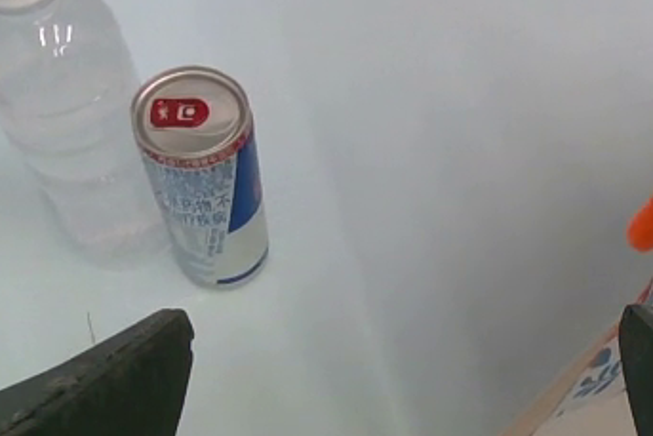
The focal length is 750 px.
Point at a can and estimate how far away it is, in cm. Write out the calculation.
Location: (191, 113)
Endpoints: (155, 192), (258, 160)
Apparent span = sqrt((258 - 155)**2 + (192 - 160)**2) = 108 px
Real span ~ 4.9 cm
Distance = focal length * real span / apparent span = 750 * 4.9 / 108 = 34.0 cm
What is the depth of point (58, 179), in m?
0.35
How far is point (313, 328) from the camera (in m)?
0.42
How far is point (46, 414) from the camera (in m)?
0.09
